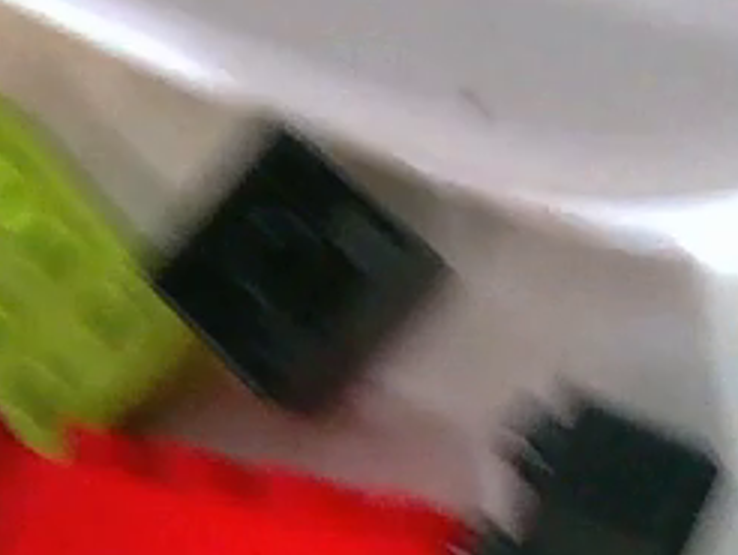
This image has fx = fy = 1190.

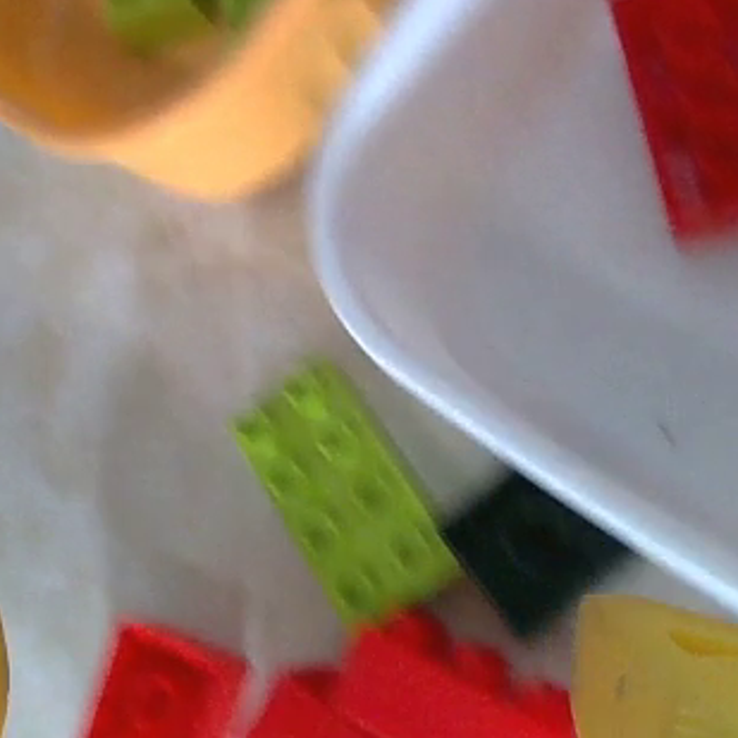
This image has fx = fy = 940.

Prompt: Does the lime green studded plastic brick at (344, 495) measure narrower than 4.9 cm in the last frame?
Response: Yep

